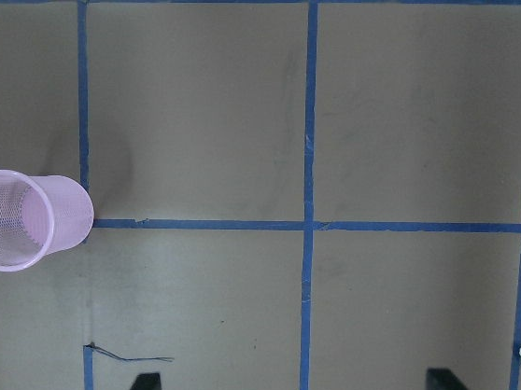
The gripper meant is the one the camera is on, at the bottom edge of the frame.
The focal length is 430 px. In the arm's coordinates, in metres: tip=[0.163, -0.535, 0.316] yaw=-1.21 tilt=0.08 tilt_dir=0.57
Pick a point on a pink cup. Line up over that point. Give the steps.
Pink cup: pixel (19, 218)
Spot straight below the gripper: (275, 265)
Gap right in the image ≈ -0.278 m
Gap up in the image ≈ 0.059 m
Image right, in the arm's axes = (cos(yaw), sin(yaw)) = (cos(-1.21), sin(-1.21)) = (0.353, -0.936)
Image up, in the arm's axes = (-sin(yaw), cos(yaw)) = (0.936, 0.353)
Move = gap right * image right + gap up * image up = -0.278 * (0.353, -0.936) + 0.059 * (0.936, 0.353) = (-0.043, 0.281) m
New position = tip + move = (0.163, -0.535) + (-0.043, 0.281) = (0.120, -0.254) m
Length of the move = sqrt((-0.043)^2 + 0.281^2) = 0.284 m
Already lined up (within 0.02 m)? 0.284 >= 0.02, so no
